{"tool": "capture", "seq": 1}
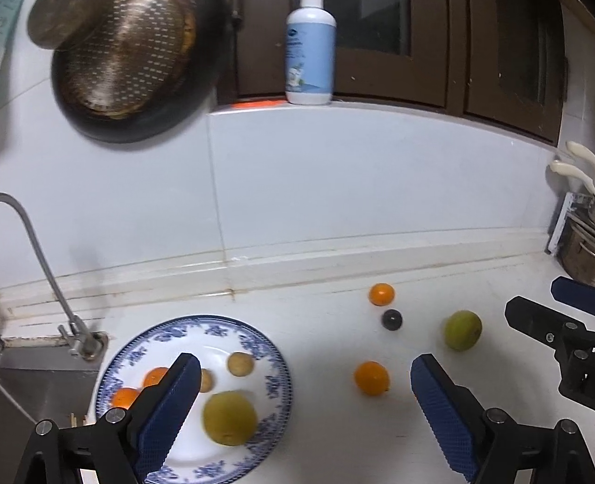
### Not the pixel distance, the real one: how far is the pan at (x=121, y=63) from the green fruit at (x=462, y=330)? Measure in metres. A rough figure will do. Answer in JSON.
{"answer_m": 0.47}

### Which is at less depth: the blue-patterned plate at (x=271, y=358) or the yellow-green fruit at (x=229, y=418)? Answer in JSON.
{"answer": "yellow-green fruit"}

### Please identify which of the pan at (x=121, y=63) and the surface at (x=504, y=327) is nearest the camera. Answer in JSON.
{"answer": "pan at (x=121, y=63)"}

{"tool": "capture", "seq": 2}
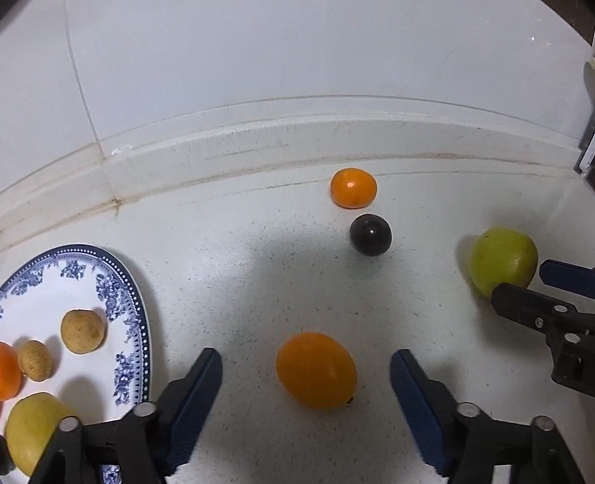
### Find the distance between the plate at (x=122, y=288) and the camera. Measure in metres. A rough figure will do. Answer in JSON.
{"answer_m": 0.15}

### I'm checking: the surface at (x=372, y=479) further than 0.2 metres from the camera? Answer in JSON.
{"answer": false}

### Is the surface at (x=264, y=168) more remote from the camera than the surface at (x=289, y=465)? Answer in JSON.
{"answer": true}

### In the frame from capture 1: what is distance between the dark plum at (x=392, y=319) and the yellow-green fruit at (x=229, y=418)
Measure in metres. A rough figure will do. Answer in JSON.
{"answer_m": 0.22}

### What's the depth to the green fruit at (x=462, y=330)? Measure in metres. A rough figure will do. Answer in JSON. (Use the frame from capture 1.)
{"answer_m": 0.28}

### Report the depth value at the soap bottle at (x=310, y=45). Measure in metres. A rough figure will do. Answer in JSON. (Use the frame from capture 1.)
{"answer_m": 0.28}

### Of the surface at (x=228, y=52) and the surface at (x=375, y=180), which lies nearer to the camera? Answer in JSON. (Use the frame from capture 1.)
{"answer": "surface at (x=228, y=52)"}

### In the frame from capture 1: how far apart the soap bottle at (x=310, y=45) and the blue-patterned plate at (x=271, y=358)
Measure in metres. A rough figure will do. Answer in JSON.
{"answer_m": 0.36}

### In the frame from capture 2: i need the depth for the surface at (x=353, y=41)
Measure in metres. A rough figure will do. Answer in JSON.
{"answer_m": 0.20}

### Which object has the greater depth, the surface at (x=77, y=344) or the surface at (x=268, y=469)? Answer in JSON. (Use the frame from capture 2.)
{"answer": "surface at (x=77, y=344)"}

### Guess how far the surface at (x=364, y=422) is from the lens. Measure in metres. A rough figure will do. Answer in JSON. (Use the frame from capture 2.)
{"answer_m": 0.11}

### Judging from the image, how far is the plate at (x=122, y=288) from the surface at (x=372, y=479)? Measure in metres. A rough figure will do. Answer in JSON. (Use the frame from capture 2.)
{"answer_m": 0.17}

